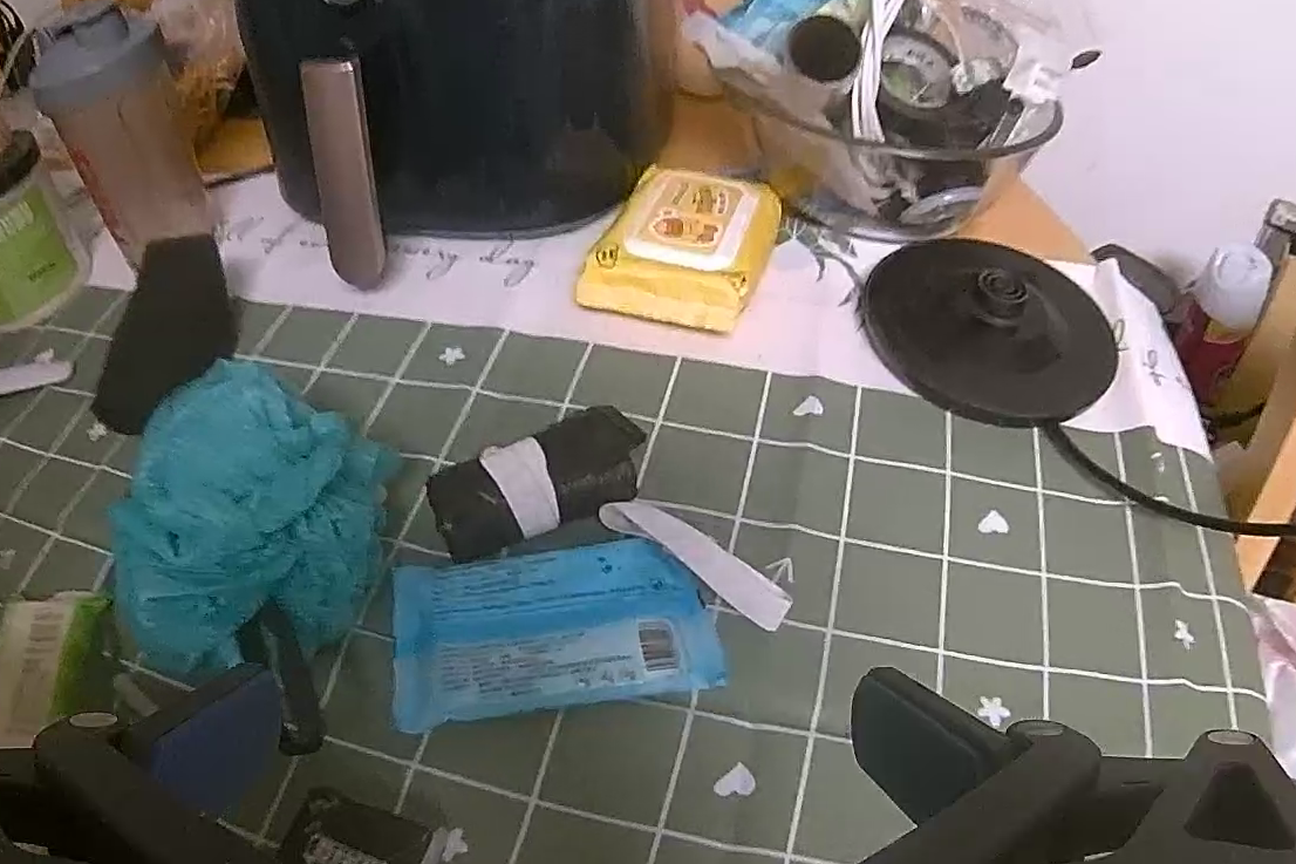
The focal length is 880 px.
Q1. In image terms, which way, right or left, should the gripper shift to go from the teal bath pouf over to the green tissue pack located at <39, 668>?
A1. left

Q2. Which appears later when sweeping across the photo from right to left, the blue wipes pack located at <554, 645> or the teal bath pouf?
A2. the teal bath pouf

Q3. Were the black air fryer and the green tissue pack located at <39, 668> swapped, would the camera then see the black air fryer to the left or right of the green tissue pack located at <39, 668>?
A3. left

